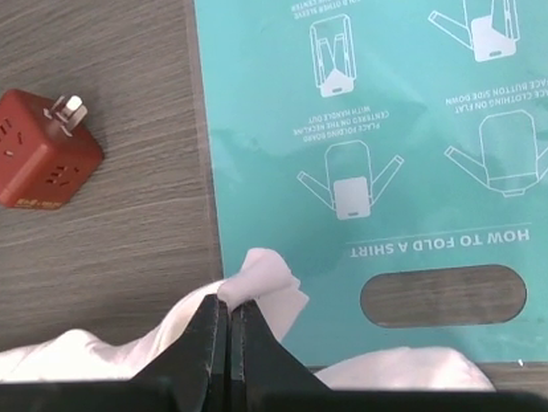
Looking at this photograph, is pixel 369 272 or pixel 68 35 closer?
pixel 369 272

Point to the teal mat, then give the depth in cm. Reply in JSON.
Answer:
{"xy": [412, 129], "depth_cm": 28.9}

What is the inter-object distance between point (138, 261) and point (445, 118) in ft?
0.689

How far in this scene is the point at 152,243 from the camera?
0.342 meters

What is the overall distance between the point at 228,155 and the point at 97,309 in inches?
5.71

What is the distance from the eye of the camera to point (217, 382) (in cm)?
8.3

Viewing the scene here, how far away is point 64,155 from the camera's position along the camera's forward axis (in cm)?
32.1

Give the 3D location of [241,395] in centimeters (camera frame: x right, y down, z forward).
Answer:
(-0.5, 2.9, 7.7)

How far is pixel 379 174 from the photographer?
0.294 meters

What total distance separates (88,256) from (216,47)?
0.168 m

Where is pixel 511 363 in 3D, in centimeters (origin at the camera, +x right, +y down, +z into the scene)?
(12.2, 8.1, 26.6)

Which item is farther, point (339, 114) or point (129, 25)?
point (129, 25)

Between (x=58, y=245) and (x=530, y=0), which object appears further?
(x=58, y=245)

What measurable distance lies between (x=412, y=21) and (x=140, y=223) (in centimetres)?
20.5

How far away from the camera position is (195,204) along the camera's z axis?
1.091 feet

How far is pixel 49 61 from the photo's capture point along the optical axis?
37.8cm

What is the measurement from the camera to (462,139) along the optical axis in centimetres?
28.0

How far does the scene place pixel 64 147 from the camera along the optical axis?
12.61 inches
